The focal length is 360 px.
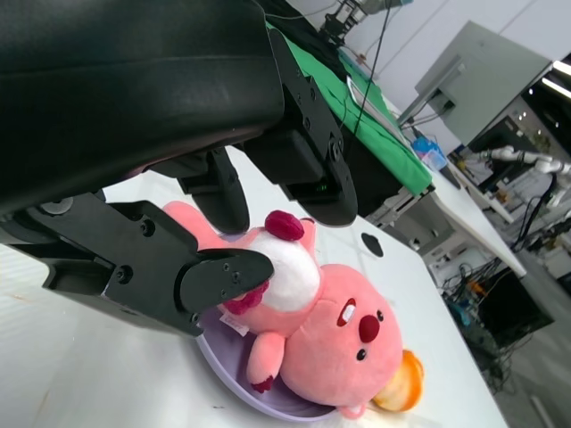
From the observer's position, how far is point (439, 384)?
1.644 feet

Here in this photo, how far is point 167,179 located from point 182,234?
0.331m

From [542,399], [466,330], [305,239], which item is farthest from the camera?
[542,399]

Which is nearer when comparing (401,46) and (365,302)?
(365,302)

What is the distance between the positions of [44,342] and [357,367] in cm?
21.8

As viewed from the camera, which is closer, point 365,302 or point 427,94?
point 365,302

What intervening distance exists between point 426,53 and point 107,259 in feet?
7.444

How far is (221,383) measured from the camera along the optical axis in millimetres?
283

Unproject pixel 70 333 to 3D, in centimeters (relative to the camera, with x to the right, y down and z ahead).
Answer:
(-14.9, 8.1, 23.6)

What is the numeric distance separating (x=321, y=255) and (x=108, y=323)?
1.063 feet

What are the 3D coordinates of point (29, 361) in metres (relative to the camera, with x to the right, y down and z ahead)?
(-0.158, 0.089, 0.212)

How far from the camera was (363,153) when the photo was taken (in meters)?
0.942

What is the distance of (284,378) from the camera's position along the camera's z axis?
28.7 centimetres

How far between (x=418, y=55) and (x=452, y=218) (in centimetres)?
129.2

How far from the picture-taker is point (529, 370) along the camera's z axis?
2.716m

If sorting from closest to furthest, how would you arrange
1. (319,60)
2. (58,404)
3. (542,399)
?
(58,404)
(319,60)
(542,399)

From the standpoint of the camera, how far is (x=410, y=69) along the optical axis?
2.032 meters

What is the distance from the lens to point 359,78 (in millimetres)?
1373

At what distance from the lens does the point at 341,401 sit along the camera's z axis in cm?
27.9

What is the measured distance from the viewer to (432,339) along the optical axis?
22.88 inches

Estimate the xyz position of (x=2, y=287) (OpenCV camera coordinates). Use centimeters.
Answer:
(-18.8, 4.8, 22.8)

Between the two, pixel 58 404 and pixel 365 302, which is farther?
pixel 365 302

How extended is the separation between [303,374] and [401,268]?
0.466 m
